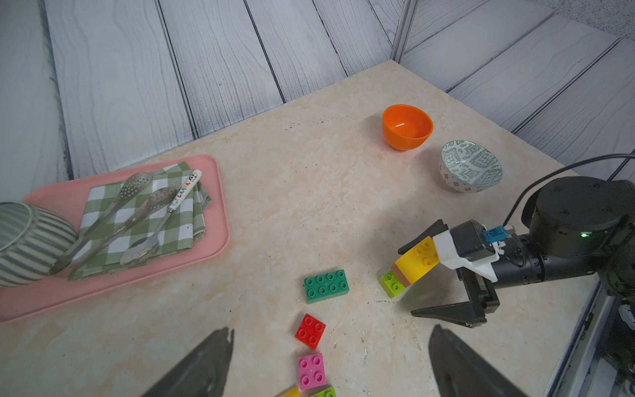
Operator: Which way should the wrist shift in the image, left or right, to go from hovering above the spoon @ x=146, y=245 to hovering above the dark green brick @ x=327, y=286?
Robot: right
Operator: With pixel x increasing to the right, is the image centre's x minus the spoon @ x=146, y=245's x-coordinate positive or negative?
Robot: positive
